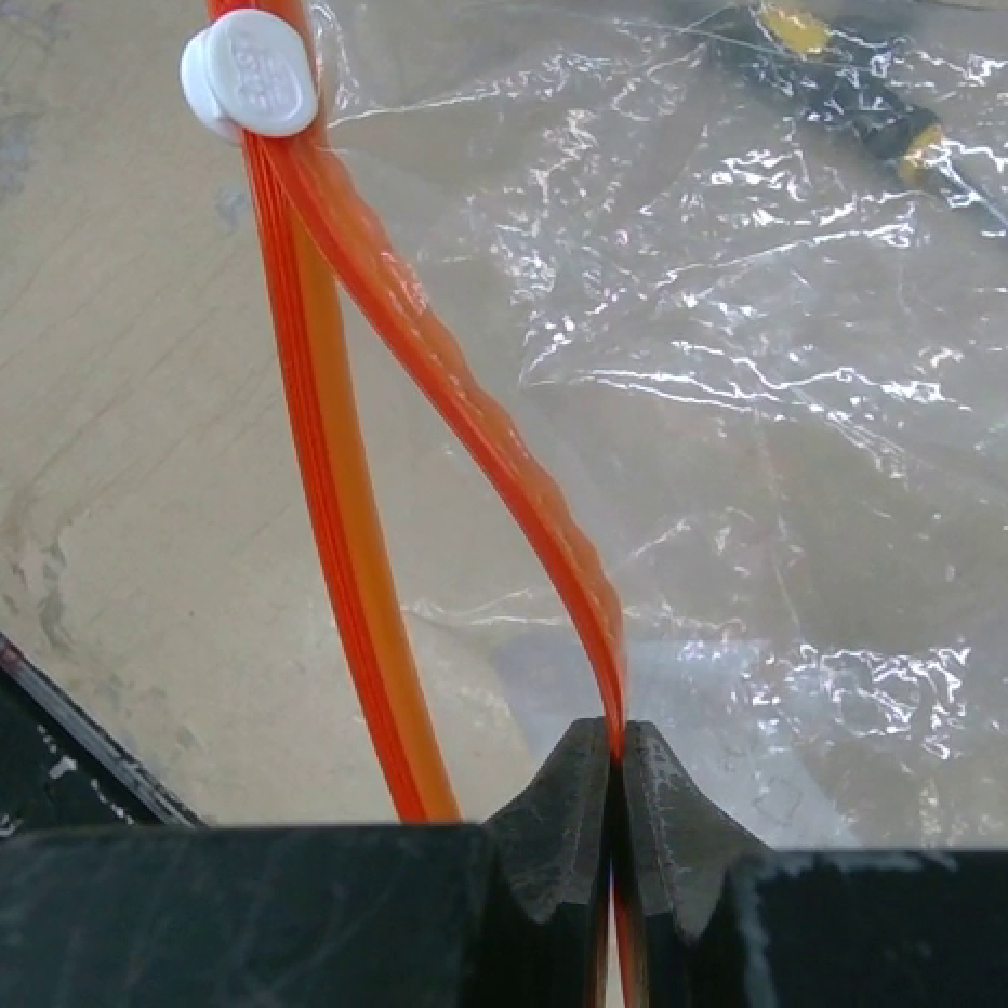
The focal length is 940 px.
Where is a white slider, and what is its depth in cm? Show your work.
Location: (252, 78)
Endpoints: (188, 96), (308, 60)
Span in the image = √((308 − 188)² + (96 − 60)²) = 125 px
Actual span ≈ 1.6 cm
Depth = focal length × actual span / span in the image = 940 × 1.6 / 125 = 12.0 cm
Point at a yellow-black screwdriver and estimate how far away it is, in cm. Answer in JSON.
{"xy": [967, 195], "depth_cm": 26.9}
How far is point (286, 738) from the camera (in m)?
0.311
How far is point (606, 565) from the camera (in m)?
0.287
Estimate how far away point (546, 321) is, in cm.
29.7
